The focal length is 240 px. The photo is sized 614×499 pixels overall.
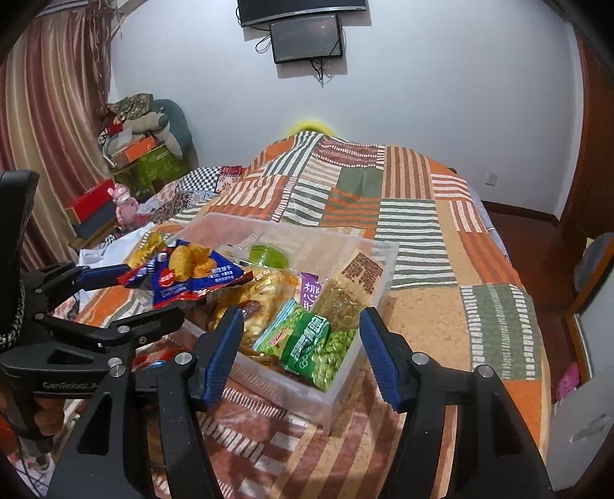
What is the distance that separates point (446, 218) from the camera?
39.4cm

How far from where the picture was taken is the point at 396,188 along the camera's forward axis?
499 mm

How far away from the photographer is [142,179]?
124.7cm

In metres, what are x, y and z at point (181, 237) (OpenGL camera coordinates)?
(-0.152, 0.022, -0.279)

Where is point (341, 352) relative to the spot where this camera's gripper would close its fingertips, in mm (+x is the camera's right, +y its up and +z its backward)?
(27, -30, -21)

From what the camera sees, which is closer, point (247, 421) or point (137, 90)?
point (247, 421)

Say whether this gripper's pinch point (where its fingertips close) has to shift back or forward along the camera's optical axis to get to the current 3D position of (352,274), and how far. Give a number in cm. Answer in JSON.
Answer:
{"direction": "forward", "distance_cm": 5.1}

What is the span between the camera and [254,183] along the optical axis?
55.4 centimetres

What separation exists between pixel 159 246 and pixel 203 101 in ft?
5.23

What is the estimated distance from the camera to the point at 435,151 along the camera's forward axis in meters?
1.21

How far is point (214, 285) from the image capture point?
7.02 inches

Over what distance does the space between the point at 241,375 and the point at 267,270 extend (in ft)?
0.29

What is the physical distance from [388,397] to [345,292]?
0.10m

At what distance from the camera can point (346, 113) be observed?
121.1 centimetres

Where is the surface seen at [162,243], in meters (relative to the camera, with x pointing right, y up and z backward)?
(-0.148, 0.012, -0.225)

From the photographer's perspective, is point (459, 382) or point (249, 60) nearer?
point (459, 382)

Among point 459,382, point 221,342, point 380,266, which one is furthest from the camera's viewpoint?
point 380,266

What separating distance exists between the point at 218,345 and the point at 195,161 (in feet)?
6.23

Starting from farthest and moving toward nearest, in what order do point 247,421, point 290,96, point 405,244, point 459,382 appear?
point 290,96, point 405,244, point 247,421, point 459,382

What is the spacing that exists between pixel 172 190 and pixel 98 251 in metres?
0.49

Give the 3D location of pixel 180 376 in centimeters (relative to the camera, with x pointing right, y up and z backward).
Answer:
(-4.0, -4.0, -6.4)

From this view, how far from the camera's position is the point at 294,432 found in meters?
0.15

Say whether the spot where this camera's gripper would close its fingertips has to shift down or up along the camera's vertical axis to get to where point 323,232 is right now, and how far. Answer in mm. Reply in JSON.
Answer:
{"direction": "up", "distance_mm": 60}

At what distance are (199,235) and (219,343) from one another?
250 millimetres

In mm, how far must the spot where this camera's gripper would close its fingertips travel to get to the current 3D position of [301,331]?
34

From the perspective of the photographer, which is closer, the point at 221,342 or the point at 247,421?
the point at 221,342

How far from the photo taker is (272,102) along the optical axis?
49.32 inches
